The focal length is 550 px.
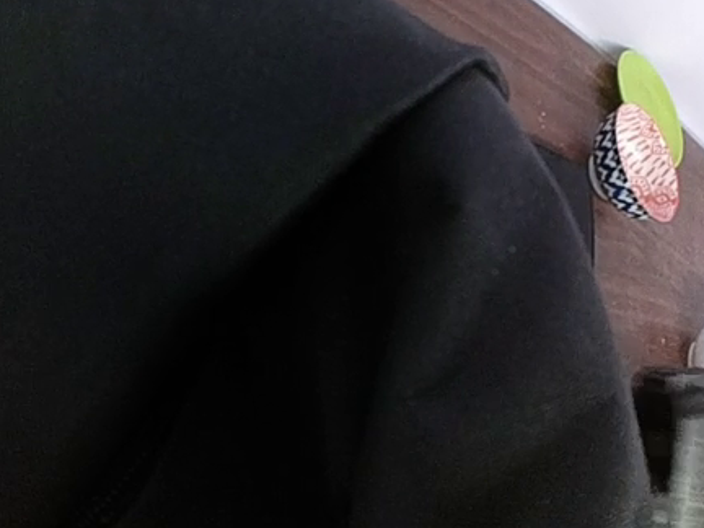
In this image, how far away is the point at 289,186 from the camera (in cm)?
8.9

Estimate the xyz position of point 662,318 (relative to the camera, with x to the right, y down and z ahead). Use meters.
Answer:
(0.332, 0.061, 0.524)

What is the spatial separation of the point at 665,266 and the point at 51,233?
0.619m

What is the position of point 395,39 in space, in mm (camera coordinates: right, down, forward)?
(8, -43, 100)

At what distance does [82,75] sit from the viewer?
0.076 m

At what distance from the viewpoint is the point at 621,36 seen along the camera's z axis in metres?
0.560

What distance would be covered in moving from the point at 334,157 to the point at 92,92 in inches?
1.64

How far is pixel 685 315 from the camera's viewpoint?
55.7 cm

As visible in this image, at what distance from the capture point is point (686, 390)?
0.124 m

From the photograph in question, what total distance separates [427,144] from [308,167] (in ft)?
0.072

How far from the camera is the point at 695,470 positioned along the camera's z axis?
0.118m

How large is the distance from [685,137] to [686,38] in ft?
0.559

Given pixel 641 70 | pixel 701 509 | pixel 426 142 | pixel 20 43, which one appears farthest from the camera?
pixel 641 70

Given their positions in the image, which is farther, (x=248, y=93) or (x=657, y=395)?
(x=657, y=395)

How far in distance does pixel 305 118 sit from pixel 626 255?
497 millimetres

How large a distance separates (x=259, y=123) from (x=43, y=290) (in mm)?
44

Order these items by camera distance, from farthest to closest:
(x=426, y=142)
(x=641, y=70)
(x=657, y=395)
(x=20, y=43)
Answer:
(x=641, y=70) → (x=657, y=395) → (x=426, y=142) → (x=20, y=43)

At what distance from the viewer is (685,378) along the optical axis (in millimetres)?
126

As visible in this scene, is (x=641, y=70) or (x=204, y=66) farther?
(x=641, y=70)

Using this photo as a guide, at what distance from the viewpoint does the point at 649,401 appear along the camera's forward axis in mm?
141

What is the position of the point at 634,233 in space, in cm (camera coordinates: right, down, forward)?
(29.4, -3.0, 51.9)

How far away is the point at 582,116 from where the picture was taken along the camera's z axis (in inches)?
19.86

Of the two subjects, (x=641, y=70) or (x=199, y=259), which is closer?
(x=199, y=259)
